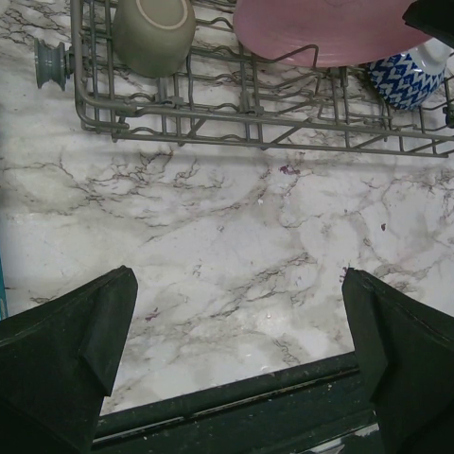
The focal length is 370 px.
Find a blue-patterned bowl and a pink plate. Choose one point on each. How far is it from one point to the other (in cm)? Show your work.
Blue-patterned bowl: at (407, 78), depth: about 42.6 cm
Pink plate: at (354, 32), depth: about 36.7 cm
Difference in the image plane: about 8.0 cm
Depth difference = 42.6 - 36.7 = 5.9 cm
Total distance = sqrt(difference in the image plane^2 + depth difference^2) = sqrt(8.0^2 + 5.9^2) = 9.9 cm
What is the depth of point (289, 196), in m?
0.402
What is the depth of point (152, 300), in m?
0.331
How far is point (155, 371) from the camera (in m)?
0.328
